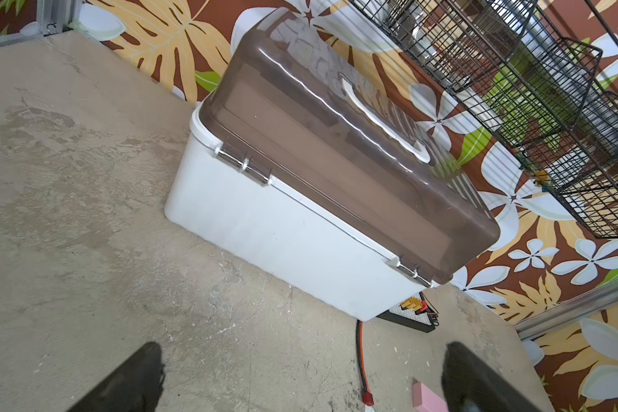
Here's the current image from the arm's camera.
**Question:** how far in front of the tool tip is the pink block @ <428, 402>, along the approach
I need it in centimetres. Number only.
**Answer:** 16.4

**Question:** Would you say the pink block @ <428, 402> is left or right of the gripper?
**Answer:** right

